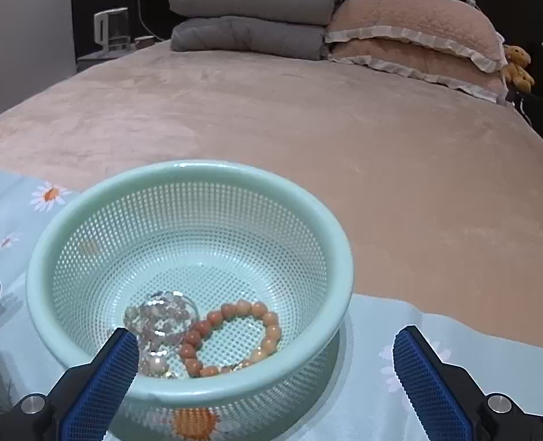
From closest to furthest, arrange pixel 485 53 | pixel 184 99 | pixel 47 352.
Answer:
pixel 47 352
pixel 184 99
pixel 485 53

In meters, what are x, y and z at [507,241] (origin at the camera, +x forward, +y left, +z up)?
(0.359, -0.286, -0.022)

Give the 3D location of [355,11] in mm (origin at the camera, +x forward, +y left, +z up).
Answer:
(1111, -309, 768)

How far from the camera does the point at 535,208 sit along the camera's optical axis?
43.3cm

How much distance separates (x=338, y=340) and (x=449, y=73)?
1176mm

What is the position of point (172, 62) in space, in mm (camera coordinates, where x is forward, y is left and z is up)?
(1024, 312, 509)

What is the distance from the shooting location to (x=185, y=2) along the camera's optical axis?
1.154 m

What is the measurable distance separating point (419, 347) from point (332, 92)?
77.8cm

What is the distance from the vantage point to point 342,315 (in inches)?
7.11

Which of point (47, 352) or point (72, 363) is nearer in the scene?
point (72, 363)

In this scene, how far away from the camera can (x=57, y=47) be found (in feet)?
5.663

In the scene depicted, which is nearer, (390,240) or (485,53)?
(390,240)

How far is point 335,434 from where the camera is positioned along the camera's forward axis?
0.190 m

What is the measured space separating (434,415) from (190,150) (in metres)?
0.451

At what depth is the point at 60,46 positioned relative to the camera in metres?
1.744

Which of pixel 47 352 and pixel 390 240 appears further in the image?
pixel 390 240

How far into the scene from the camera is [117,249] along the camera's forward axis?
27.9 centimetres

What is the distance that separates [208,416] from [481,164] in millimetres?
567

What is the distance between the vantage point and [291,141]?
20.53 inches

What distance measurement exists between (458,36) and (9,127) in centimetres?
134.0

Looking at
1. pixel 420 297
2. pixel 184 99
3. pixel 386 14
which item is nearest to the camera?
pixel 420 297

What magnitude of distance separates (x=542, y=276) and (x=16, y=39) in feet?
7.611

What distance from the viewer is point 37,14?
1474 millimetres
